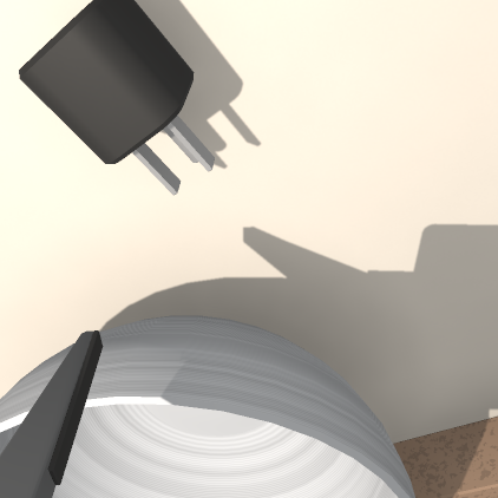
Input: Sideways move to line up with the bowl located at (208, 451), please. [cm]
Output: Measured sideways from the fingers, the position of the bowl located at (208, 451) is 3.6 cm left.
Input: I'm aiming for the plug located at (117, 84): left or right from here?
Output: With respect to the fingers, the plug located at (117, 84) is located on the left.
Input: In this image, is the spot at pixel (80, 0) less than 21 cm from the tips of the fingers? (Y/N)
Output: Y
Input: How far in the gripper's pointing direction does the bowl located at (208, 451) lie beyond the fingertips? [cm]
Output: The along-axis distance from the fingertips to the bowl located at (208, 451) works out to 5.7 cm.
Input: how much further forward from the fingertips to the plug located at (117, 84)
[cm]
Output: The fingertips would come level with the plug located at (117, 84) after a forward move of 3.5 cm.
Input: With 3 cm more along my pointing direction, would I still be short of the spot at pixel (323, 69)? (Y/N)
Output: Y
